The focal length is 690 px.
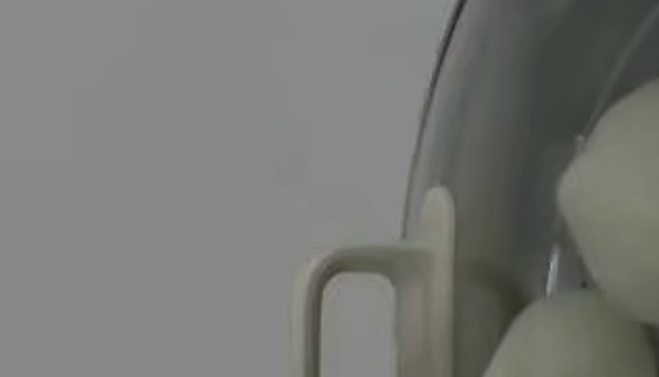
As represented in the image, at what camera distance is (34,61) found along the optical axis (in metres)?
0.487

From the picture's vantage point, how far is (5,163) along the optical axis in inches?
18.78

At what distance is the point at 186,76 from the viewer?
49.9 centimetres

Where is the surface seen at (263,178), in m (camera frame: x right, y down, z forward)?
(-0.049, -0.007, 0.500)

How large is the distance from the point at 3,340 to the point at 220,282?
0.521 feet

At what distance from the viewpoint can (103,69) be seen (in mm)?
492

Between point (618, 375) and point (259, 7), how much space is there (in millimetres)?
374

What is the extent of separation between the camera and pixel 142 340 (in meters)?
0.476

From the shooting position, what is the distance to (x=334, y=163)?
50.4 centimetres

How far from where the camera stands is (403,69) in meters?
0.518

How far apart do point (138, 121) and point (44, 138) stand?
2.68 inches

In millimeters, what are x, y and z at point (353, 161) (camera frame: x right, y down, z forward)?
(16, -19, 505)

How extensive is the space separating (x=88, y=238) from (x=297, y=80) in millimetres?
190

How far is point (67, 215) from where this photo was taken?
0.482 metres

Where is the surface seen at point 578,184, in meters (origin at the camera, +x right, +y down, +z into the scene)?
(0.080, -0.001, 0.229)

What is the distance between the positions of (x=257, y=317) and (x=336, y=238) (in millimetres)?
81

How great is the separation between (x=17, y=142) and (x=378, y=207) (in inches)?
10.40

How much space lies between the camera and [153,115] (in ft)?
1.616
